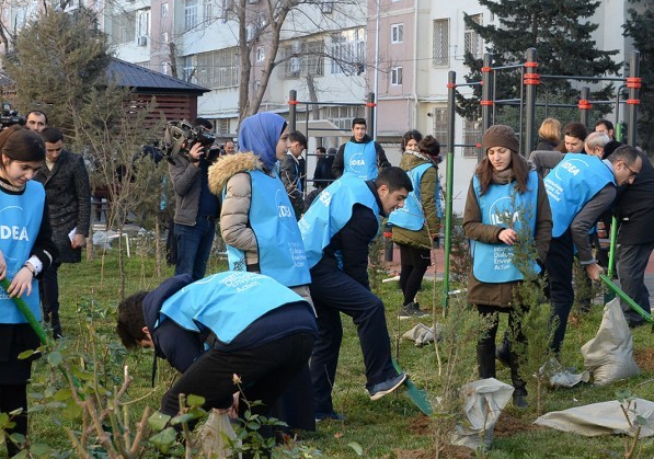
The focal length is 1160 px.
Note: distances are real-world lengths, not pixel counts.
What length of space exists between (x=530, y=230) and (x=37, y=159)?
3008 mm

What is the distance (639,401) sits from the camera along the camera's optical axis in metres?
6.16

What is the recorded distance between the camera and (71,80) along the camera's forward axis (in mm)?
20836

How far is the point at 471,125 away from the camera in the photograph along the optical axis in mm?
34190

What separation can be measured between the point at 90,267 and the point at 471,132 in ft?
70.5

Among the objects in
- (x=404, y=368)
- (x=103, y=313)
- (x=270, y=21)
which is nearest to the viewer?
(x=103, y=313)

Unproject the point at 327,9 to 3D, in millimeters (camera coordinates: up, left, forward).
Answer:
(7132, -1, 37426)

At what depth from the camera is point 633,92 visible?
12331 mm

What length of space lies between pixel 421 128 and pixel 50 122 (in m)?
18.2

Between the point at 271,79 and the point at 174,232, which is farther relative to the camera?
the point at 271,79

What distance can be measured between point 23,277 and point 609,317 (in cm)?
413

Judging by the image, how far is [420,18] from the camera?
3597 centimetres

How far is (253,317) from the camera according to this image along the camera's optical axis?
4406 millimetres

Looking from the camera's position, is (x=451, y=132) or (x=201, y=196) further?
(x=451, y=132)

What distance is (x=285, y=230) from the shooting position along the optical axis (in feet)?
20.0

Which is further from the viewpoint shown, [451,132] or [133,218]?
[133,218]

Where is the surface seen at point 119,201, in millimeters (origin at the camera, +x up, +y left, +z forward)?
(294, 2128, 11975)

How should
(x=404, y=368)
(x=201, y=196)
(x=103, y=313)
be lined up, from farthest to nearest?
(x=201, y=196) → (x=404, y=368) → (x=103, y=313)

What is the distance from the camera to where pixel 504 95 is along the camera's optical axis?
103ft

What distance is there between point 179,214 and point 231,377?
5.70m

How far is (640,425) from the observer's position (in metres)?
5.17

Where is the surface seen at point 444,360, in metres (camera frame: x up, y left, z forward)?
(-0.90, -0.80, 7.92)

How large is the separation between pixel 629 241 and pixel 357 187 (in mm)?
3584
